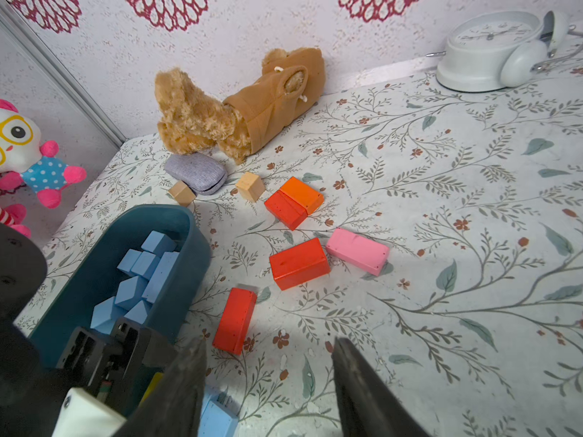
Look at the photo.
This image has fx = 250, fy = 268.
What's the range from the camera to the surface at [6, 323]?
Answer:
I'd say 100 mm.
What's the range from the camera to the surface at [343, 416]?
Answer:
I'd say 90 mm.
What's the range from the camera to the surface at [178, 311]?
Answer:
I'd say 273 mm.
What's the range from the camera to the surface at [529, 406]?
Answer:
I'd say 188 mm.
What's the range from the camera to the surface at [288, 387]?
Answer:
I'd say 228 mm.
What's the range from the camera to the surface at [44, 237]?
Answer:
I'd say 508 mm.
